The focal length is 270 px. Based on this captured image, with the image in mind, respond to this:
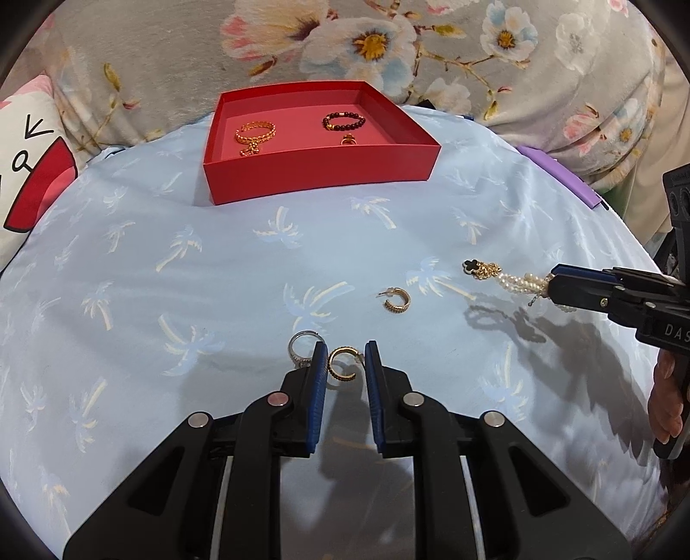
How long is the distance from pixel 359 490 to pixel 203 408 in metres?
0.087

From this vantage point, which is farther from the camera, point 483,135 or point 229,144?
point 483,135

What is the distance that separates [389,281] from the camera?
182mm

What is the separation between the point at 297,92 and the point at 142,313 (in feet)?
1.297

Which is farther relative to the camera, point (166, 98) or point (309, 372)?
point (166, 98)

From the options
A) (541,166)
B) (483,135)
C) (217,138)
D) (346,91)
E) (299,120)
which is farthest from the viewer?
(541,166)

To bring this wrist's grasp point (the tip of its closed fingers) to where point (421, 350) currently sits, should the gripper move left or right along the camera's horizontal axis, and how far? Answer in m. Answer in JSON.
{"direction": "right", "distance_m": 0.045}

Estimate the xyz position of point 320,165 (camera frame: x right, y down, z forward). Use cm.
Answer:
(-2.4, -10.7, 23.2)

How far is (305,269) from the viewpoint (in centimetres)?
18.2

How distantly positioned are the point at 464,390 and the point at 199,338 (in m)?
0.156

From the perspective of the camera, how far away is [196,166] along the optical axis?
271 millimetres

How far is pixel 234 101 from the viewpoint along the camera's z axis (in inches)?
12.89

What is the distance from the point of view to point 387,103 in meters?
0.318

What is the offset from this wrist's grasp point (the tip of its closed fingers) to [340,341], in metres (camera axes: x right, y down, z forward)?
(-0.003, 0.000, 0.017)

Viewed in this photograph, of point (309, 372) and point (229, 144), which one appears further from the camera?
point (229, 144)

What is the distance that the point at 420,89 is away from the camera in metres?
0.446

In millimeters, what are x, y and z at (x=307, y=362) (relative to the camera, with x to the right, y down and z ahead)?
(-20, 44, 135)

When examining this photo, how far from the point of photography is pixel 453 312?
168mm

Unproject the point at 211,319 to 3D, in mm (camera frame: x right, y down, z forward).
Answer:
(-83, 24, 147)

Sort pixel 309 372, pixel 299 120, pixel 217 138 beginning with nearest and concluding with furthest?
1. pixel 309 372
2. pixel 217 138
3. pixel 299 120

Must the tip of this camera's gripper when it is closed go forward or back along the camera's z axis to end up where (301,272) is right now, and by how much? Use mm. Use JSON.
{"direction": "forward", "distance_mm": 50}

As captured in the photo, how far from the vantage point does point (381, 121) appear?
1.148 ft

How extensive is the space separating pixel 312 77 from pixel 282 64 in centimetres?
6.3

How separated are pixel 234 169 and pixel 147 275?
117 millimetres

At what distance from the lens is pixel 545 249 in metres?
0.233

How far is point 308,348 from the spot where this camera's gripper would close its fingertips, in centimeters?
2.4

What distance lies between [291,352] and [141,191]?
10.80 inches
